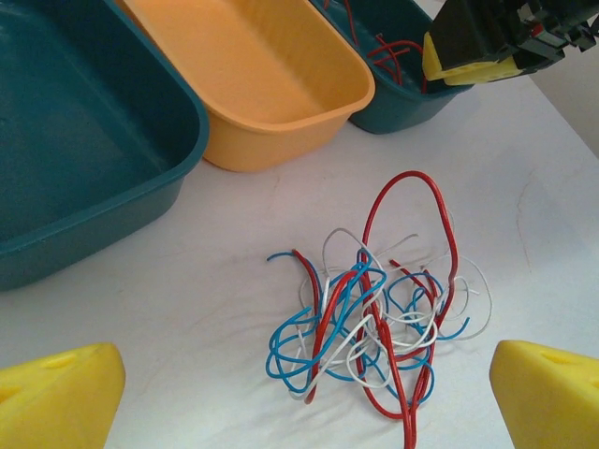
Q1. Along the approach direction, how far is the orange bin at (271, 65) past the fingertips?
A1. 327 millimeters ahead.

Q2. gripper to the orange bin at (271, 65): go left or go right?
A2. Left, judging by the image.

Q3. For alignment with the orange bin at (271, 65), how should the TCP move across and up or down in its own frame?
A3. Move 32 millimeters to the left and 56 millimeters up.

